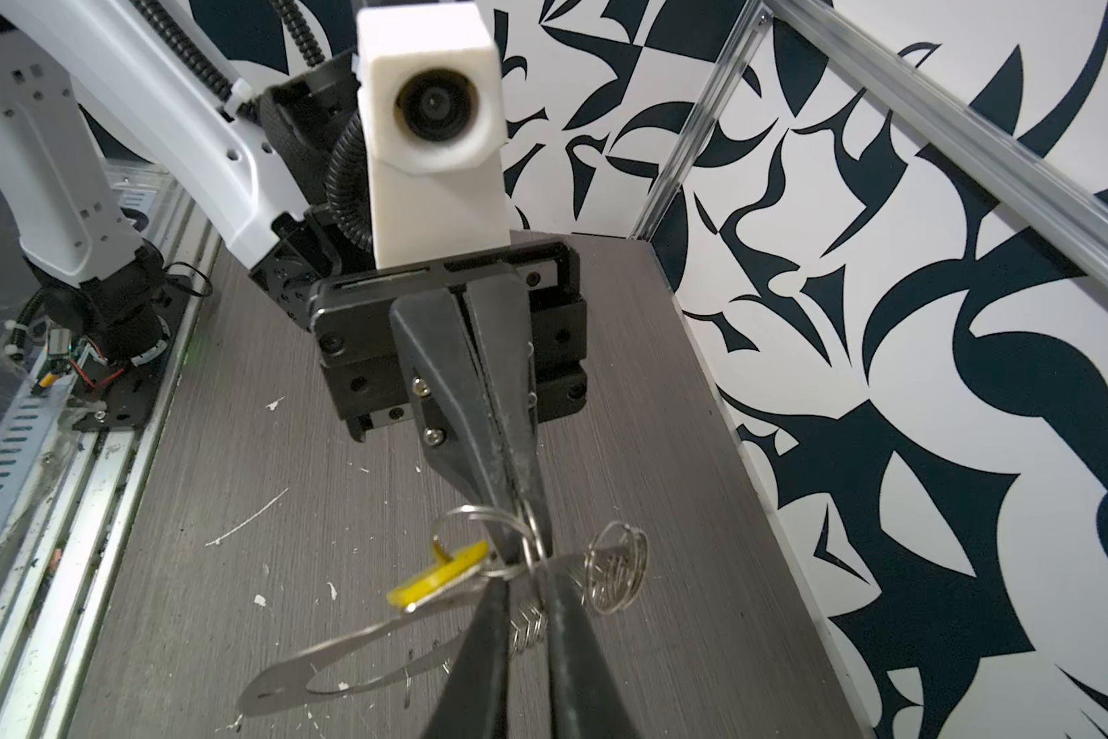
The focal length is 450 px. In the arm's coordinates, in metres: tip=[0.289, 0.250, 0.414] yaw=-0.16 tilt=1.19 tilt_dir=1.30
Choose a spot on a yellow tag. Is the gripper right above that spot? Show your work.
Yellow tag: at (445, 571)
Where the gripper would land: (402, 715)
Error right in the picture: about -0.015 m, after correcting for the viewing angle (in raw pixels, the point is right of the landing spot)
Error up in the picture: about 0.009 m
Picture right, in the arm's axes = (cos(yaw), sin(yaw)) = (cos(-0.16), sin(-0.16)) = (0.987, -0.159)
Picture up, in the arm's axes = (-sin(yaw), cos(yaw)) = (0.159, 0.987)
Move = error right * picture right + error up * picture up = -0.015 * (0.987, -0.159) + 0.009 * (0.159, 0.987) = (-0.013, 0.011) m
Goal = tip + move = (0.289, 0.250) + (-0.013, 0.011) = (0.276, 0.261) m
Length of the move = sqrt((-0.013)^2 + 0.011^2) = 0.017 m
Lined up (within 0.02 m)? 0.017 < 0.02, so yes
